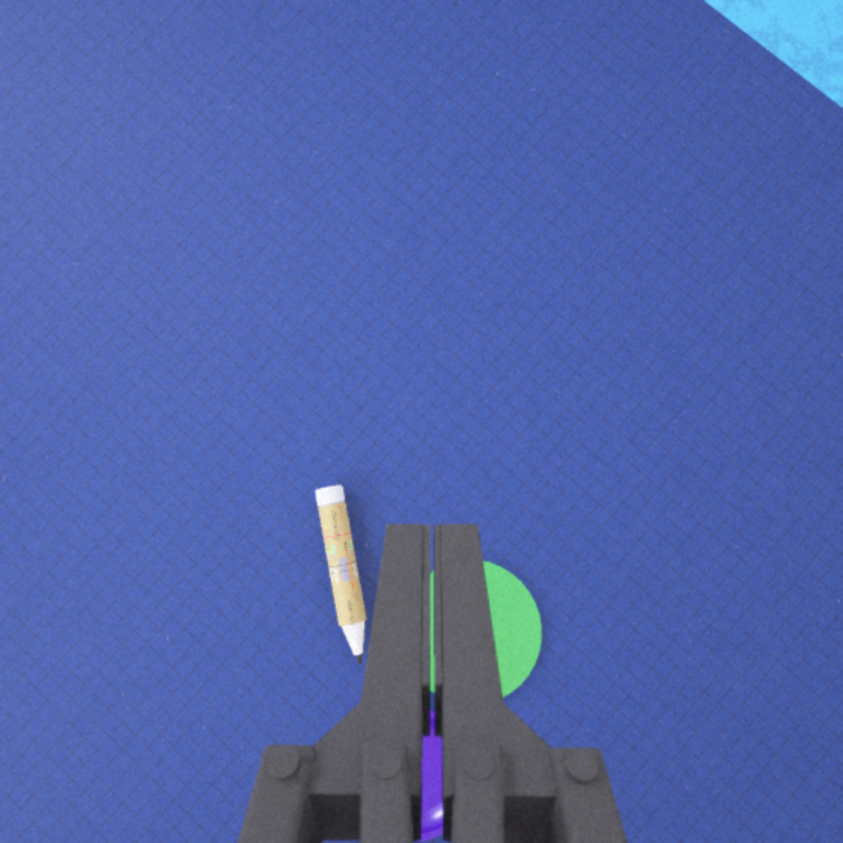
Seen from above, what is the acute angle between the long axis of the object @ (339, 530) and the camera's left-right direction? Roughly 79°
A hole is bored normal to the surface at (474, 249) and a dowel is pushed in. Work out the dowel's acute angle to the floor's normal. Roughly 0°
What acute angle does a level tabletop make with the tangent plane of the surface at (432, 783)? Roughly 0°
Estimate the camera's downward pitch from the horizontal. Roughly 84°
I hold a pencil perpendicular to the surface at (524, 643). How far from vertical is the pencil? Roughly 0°
